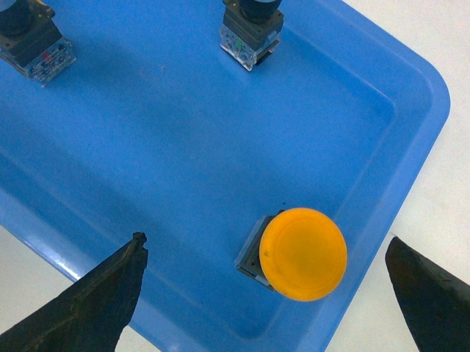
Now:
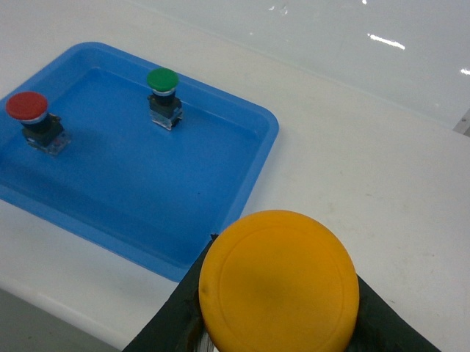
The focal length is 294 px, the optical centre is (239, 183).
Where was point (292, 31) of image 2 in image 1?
out of view
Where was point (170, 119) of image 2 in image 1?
[257, 52]
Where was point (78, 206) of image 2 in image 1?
[70, 189]
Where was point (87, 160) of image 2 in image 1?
[99, 103]
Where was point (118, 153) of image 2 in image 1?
[154, 98]
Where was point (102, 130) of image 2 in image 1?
[132, 47]
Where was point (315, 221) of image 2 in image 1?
moved
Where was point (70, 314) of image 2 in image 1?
out of view
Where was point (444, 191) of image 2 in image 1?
out of view
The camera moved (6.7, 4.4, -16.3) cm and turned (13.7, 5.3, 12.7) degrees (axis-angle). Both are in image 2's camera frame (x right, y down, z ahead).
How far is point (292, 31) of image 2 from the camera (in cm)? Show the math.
In image 1: out of view, so can't triangulate
Depth by eye: about 50.5 cm
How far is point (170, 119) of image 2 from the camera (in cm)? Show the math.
In image 1: (257, 52)
Lens distortion: small
With the camera's turn undone = (257, 52) rotated by (-13.7, -5.3, -12.7) degrees = (210, 131)
Parallax in x = 210 - 170 = 40 px
Pixels from centre = 210 - 239 = -29 px
Depth = (focal length * move right - pixels from centre * move ahead) / parallax = (294 * 6.7 - (-29) * (-16.3)) / 40 = (1969.8 - 472.7) / 40 = 1497.1 / 40 = 37.4 cm
